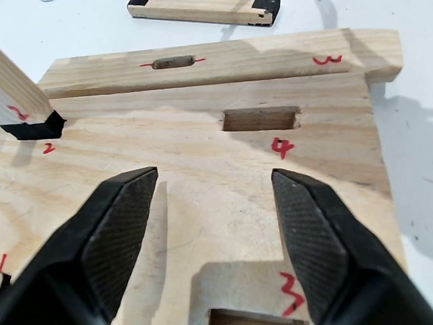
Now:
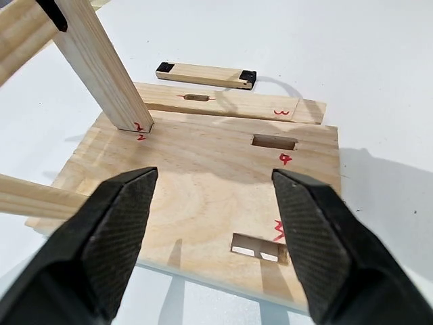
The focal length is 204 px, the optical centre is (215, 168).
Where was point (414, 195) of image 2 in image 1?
out of view
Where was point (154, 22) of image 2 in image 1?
out of view
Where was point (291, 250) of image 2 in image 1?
on the gripper
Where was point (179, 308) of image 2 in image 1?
out of view
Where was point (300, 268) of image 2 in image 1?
on the gripper
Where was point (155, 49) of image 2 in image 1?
out of view
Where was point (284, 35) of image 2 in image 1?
out of view
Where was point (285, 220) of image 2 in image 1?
on the gripper
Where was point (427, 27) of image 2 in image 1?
out of view
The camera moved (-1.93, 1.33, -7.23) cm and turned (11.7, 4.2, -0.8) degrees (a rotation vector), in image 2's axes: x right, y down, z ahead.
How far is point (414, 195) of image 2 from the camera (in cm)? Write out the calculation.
Same point in image 1: out of view, so can't triangulate
Estimated depth ≈ 17.0 cm
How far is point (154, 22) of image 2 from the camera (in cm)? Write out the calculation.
Same point in image 1: out of view, so can't triangulate
Estimated depth ≈ 40.3 cm
